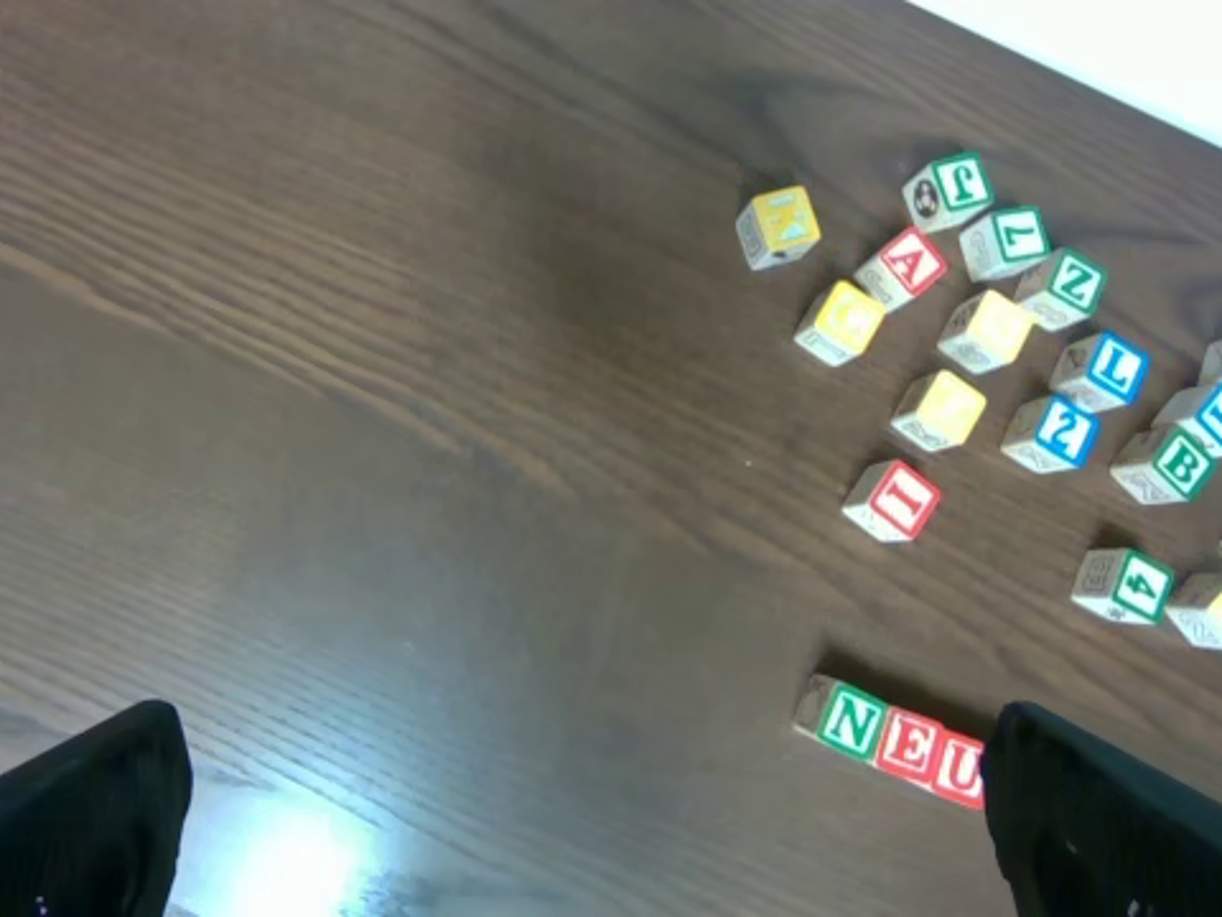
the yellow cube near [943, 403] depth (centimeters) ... 43
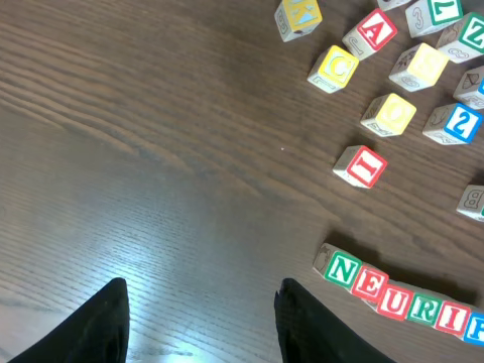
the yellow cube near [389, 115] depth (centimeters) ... 30
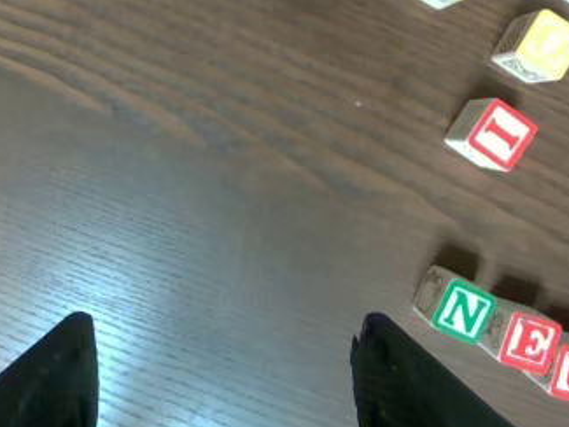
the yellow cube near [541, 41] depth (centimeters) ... 31
